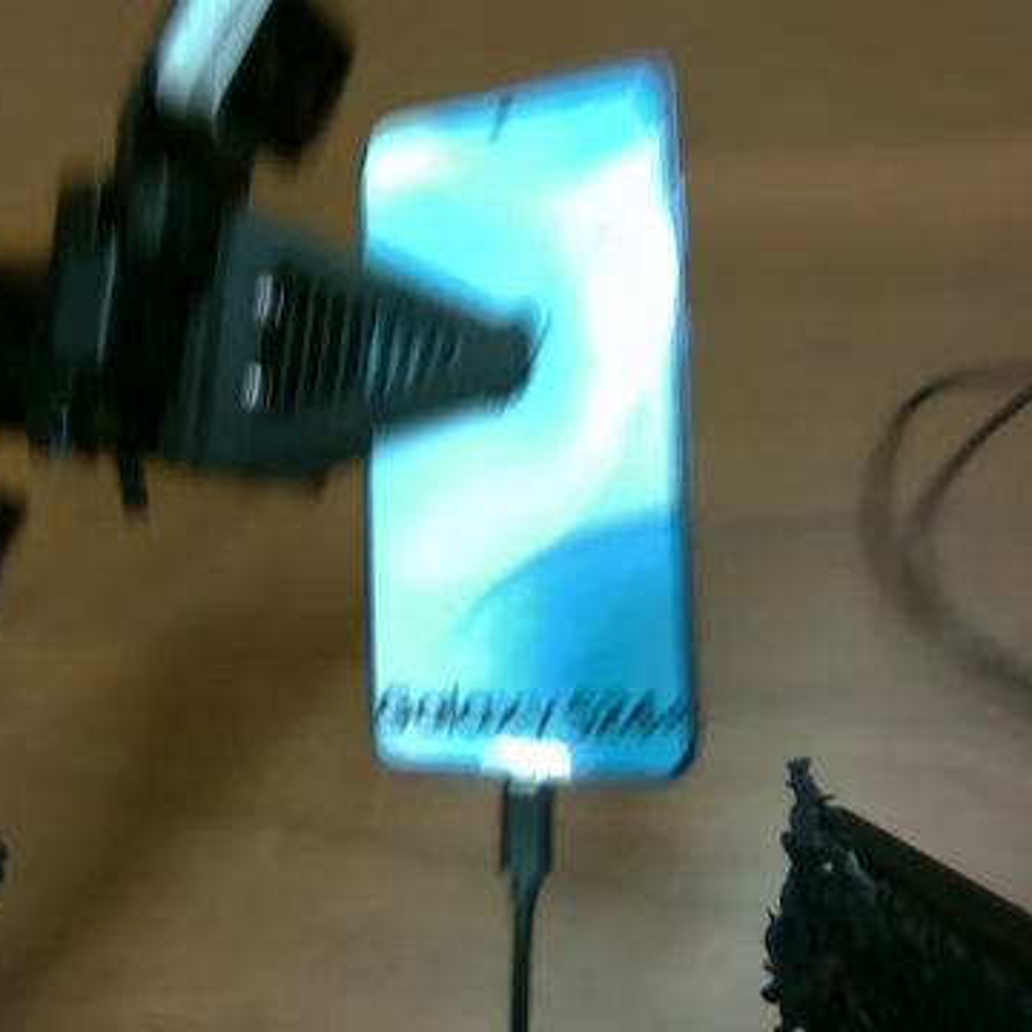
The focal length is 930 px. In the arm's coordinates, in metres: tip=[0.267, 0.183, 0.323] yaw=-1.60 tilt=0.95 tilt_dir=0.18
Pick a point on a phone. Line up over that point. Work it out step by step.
Phone: pixel (523, 196)
Spot straight below the gripper: (611, 973)
Error right in the image ~ 0.014 m (measured in the arm's xy plane; from this camera angle, the point appears left of the landing spot)
Error up in the image ~ 0.154 m
Image right, in the arm's axes = (cos(yaw), sin(yaw)) = (cos(-1.60), sin(-1.60)) = (-0.029, -1.000)
Image up, in the arm's axes = (-sin(yaw), cos(yaw)) = (1.000, -0.029)
Move = error right * image right + error up * image up = 0.014 * (-0.029, -1.000) + 0.154 * (1.000, -0.029) = (0.154, -0.018) m
New position = tip + move = (0.267, 0.183) + (0.154, -0.018) = (0.421, 0.165) m
Distance to move = sqrt(0.154**2 + (-0.018)**2) = 0.155 m
Lined up before the move (within 0.02 m)? 0.155 >= 0.02, so no
